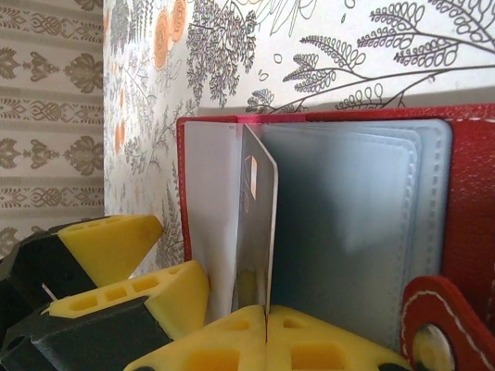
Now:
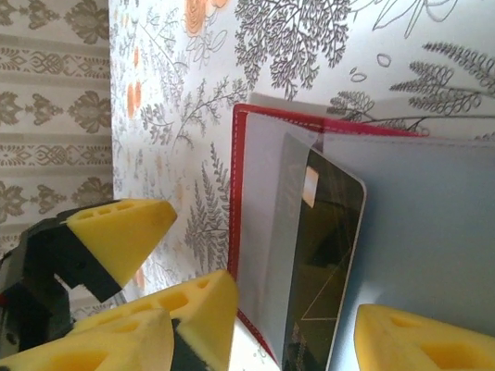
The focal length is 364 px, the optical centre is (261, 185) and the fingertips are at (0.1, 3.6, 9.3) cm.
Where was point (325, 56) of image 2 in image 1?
[243, 65]
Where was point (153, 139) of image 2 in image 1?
[133, 170]
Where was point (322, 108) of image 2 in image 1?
[242, 109]
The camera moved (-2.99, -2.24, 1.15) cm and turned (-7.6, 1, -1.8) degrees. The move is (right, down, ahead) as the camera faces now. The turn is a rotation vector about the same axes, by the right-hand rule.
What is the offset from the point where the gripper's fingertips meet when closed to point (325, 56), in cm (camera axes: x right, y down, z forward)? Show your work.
Same point in image 1: (243, 65)
Lens distortion: small
With the camera's turn undone = (243, 65) rotated by (7.6, -1, 1.8) degrees = (240, 8)
Parallax in x = 240 - 325 = -85 px
Pixels from centre = 240 - 261 = -21 px
Depth = (focal length * move right - pixels from centre * move ahead) / parallax = (364 * (-2.99) - (-21) * 1.15) / (-85) = (-1088.36 - (-24.15)) / (-85) = -1064.21 / (-85) = 12.5 cm
Right of the camera = (x - centre x) * depth / focal length = (325 - 261) * 12.5 / 364 = 2.2 cm
Down from the camera = (y - centre y) * depth / focal length = (56 - 185) * 12.5 / 364 = -4.4 cm
Offset = (right, down, depth) - fingertips = (2.2, -4.4, 12.5) - (0.1, 3.6, 9.3) = (2.1, -8.0, 3.2) cm
If I closed now, would that point be between the fingertips? no
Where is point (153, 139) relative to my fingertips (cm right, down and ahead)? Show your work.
Same point in image 1: (133, 170)
Lens distortion: small
With the camera's turn undone = (133, 170) rotated by (7.6, -1, 1.8) degrees = (125, 117)
Parallax in x = 125 - 153 = -28 px
Pixels from centre = 125 - 261 = -136 px
Depth = (focal length * move right - pixels from centre * move ahead) / parallax = (364 * (-2.99) - (-136) * 1.15) / (-28) = (-1088.36 - (-156.4)) / (-28) = -931.96 / (-28) = 33.3 cm
Right of the camera = (x - centre x) * depth / focal length = (153 - 261) * 33.3 / 364 = -9.9 cm
Down from the camera = (y - centre y) * depth / focal length = (139 - 185) * 33.3 / 364 = -4.2 cm
Offset = (right, down, depth) - fingertips = (-9.9, -4.2, 33.3) - (0.1, 3.6, 9.3) = (-10.0, -7.8, 24.0) cm
If I closed now, would that point be between the fingertips? no
